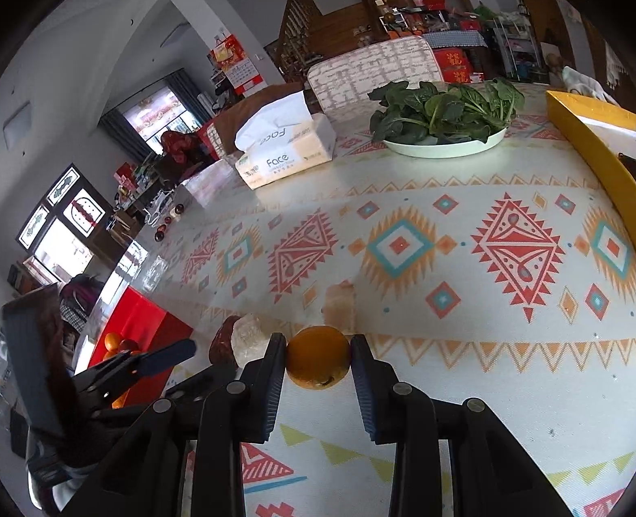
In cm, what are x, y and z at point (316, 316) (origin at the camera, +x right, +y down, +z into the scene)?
(-0.1, 4.1, 17.4)

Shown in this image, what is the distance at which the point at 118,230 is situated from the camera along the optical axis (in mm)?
3519

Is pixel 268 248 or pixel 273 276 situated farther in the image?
pixel 268 248

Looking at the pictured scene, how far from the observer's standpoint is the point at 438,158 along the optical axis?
227 mm

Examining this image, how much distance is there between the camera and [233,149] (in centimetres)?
89.7

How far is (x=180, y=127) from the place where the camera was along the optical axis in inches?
200.54

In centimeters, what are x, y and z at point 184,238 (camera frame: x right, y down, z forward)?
(-25.3, -4.2, 42.4)

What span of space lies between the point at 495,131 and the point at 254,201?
32.8cm

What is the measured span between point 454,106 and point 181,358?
33.4 centimetres

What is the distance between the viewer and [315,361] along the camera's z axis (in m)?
0.107

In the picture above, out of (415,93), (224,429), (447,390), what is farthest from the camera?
(415,93)

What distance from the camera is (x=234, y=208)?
0.381 meters

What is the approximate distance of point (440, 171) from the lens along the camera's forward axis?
0.699 ft

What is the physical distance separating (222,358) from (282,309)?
0.062 metres

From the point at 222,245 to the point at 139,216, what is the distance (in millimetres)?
4616

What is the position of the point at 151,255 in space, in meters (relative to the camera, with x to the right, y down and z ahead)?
(-0.390, -0.015, 0.491)

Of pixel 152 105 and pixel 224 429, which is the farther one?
pixel 152 105

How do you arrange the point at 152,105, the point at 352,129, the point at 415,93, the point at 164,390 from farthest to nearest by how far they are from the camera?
the point at 152,105, the point at 352,129, the point at 415,93, the point at 164,390

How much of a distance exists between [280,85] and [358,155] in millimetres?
641

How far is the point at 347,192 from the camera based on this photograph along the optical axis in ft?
0.843

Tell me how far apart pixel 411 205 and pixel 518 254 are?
100 mm

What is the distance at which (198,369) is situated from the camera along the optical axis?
192mm

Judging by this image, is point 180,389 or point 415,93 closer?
point 180,389
